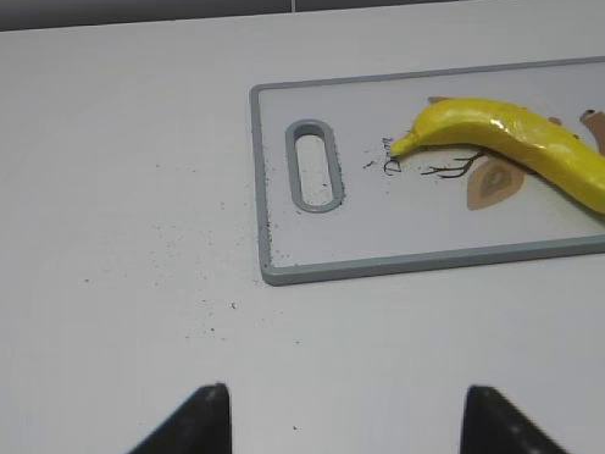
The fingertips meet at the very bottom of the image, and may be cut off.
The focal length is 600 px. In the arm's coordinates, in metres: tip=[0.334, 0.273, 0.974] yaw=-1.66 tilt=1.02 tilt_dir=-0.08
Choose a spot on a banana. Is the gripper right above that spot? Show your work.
Banana: pixel (527, 143)
Going straight down, the gripper lands: below the picture
Gap right in the picture ~ 0.137 m
Gap up in the picture ~ 0.305 m
Picture right, in the arm's axes = (cos(yaw), sin(yaw)) = (cos(-1.66), sin(-1.66)) = (-0.089, -0.996)
Picture up, in the arm's axes = (-sin(yaw), cos(yaw)) = (0.996, -0.089)
Move = gap right * picture right + gap up * picture up = 0.137 * (-0.089, -0.996) + 0.305 * (0.996, -0.089) = (0.292, -0.164) m
Goal = tip + move = (0.334, 0.273) + (0.292, -0.164) = (0.626, 0.109) m
Length of the move = sqrt(0.292**2 + (-0.164)**2) = 0.335 m
Lined up (within 0.02 m)? 0.335 >= 0.02, so no
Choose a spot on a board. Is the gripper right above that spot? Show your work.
Board: pixel (490, 255)
Going straight down, the gripper lands: below the picture
Gap right in the picture ~ 0.103 m
Gap up in the picture ~ 0.219 m
Picture right, in the arm's axes = (cos(yaw), sin(yaw)) = (cos(-1.66), sin(-1.66)) = (-0.089, -0.996)
Picture up, in the arm's axes = (-sin(yaw), cos(yaw)) = (0.996, -0.089)
Move = gap right * picture right + gap up * picture up = 0.103 * (-0.089, -0.996) + 0.219 * (0.996, -0.089) = (0.209, -0.122) m
Goal = tip + move = (0.334, 0.273) + (0.209, -0.122) = (0.543, 0.151) m
Length of the move = sqrt(0.209**2 + (-0.122)**2) = 0.242 m
Lined up (within 0.02 m)? 0.242 >= 0.02, so no
